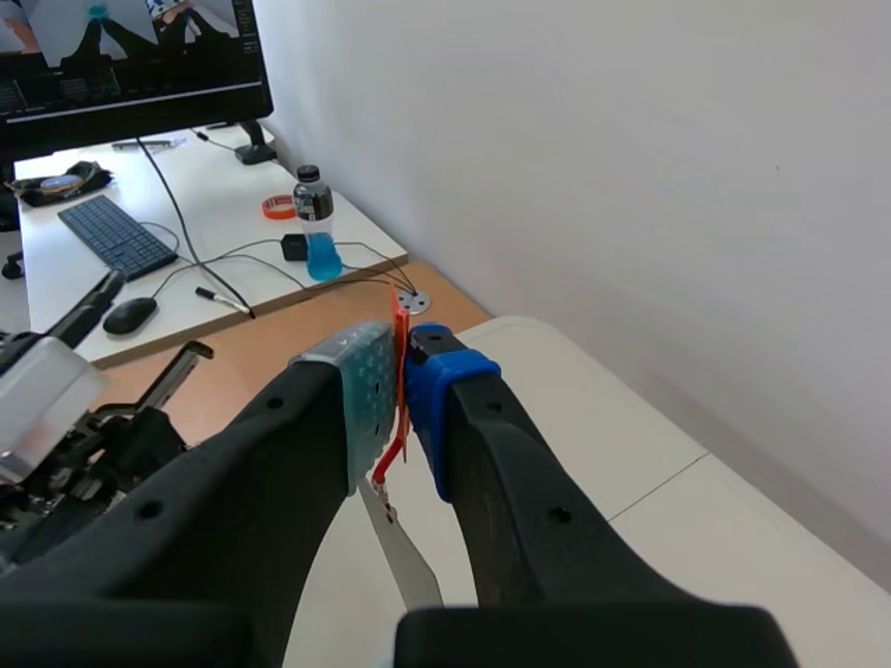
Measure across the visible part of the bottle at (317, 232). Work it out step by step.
Actual span ~ 22.6 cm
Opposite edges: (308, 164), (324, 280)
Apparent span = sqrt((324 - 308)**2 + (280 - 164)**2) = 117 px
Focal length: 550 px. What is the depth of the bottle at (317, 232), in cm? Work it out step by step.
Depth = focal length * actual span / apparent span = 550 * 22.6 / 117 = 106.2 cm
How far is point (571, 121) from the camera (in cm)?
69.0
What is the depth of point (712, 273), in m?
0.597
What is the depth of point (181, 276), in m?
1.089
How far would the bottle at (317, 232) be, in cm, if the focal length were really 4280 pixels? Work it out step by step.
Depth = focal length * actual span / apparent span = 4280 * 22.6 / 117 = 826.7 cm
